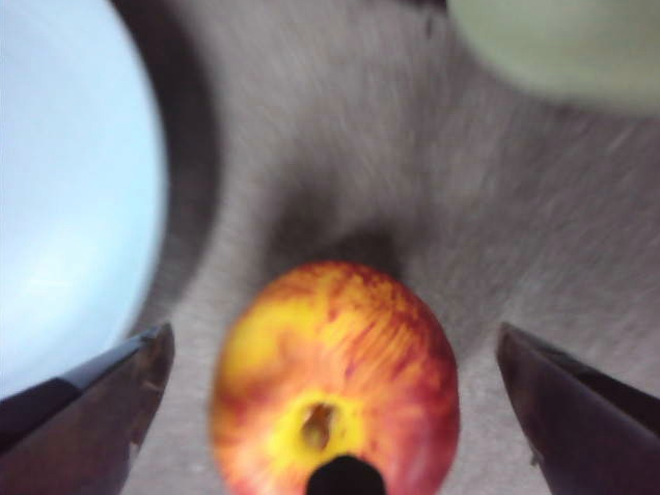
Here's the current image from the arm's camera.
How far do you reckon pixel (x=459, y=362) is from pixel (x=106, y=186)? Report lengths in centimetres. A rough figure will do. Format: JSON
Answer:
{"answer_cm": 15}
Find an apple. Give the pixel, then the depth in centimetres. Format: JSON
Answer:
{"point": [335, 377], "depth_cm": 11}
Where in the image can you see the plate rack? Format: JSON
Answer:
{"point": null}
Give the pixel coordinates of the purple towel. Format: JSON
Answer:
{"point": null}
